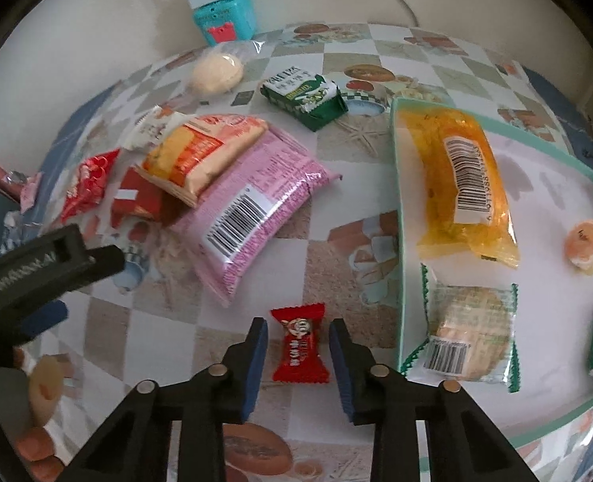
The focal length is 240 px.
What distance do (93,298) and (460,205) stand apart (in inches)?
11.26

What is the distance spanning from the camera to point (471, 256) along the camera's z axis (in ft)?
0.386

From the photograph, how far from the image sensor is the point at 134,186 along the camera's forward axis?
16.1 centimetres

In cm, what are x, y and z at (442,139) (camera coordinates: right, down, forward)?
(8.4, -6.0, 11.4)

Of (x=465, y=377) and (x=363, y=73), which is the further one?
(x=363, y=73)

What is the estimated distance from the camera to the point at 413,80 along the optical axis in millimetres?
196

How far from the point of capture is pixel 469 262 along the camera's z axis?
0.117 meters

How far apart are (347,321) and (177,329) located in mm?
111

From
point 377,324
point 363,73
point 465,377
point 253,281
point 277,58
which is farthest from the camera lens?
point 277,58

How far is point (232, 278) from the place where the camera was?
12.7cm

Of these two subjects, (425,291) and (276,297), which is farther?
(276,297)

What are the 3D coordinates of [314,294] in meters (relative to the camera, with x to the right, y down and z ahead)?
(0.010, 0.030, 0.137)

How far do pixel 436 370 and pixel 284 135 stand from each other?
0.164m

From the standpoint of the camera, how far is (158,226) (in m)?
0.174

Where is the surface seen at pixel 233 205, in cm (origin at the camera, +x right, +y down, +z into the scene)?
(-3.3, -1.9, 12.6)

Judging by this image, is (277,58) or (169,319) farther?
(277,58)

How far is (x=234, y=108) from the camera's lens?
0.211 metres

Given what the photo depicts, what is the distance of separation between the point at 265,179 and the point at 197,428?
0.385 ft

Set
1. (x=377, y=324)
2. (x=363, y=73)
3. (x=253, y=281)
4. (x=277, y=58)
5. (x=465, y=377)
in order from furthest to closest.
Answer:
(x=277, y=58) → (x=363, y=73) → (x=253, y=281) → (x=377, y=324) → (x=465, y=377)

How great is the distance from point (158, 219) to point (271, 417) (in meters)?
0.153

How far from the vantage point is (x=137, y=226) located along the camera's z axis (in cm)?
17.9

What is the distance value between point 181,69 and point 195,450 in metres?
0.447

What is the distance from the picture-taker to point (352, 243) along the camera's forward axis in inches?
5.68
